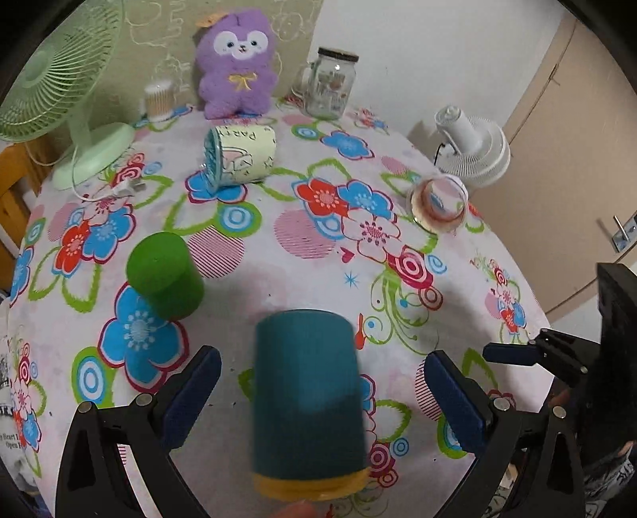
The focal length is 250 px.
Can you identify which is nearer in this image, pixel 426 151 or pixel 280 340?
pixel 280 340

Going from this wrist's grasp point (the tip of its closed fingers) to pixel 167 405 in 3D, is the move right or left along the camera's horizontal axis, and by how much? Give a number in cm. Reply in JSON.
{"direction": "left", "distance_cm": 5.1}

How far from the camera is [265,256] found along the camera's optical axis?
209 millimetres

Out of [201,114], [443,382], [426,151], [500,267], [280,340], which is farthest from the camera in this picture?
[426,151]

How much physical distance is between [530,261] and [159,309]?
1399 mm

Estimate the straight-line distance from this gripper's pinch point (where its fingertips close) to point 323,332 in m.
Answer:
0.006

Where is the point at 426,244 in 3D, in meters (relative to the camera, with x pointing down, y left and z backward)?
(-0.039, -0.123, -0.266)

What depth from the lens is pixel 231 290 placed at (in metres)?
0.186

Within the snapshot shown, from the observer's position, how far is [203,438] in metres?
0.126

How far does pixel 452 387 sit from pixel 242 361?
0.136 metres

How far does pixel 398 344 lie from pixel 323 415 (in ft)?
0.368

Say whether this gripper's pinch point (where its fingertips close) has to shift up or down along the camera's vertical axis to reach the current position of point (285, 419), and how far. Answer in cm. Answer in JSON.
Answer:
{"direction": "down", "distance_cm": 3.3}

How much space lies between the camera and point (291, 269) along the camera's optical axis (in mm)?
209

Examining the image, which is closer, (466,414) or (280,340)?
(466,414)

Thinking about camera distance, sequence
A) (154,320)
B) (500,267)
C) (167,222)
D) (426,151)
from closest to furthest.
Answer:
1. (154,320)
2. (167,222)
3. (500,267)
4. (426,151)

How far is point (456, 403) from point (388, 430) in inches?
4.15

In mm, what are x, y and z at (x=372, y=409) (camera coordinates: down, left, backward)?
(99, -39, -163)

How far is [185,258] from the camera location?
14.1cm

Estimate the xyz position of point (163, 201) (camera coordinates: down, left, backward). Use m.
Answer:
(-0.082, 0.169, -0.214)

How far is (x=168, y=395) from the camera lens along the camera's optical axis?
0.067 metres

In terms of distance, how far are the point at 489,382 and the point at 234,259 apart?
0.913ft

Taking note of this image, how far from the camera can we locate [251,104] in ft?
1.070

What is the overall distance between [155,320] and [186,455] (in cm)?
10.4

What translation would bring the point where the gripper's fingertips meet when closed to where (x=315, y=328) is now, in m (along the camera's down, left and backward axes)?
(-0.007, 0.003, -0.002)

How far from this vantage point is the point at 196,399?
0.081 meters

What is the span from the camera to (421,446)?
0.499 feet

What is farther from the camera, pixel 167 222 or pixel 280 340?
pixel 167 222
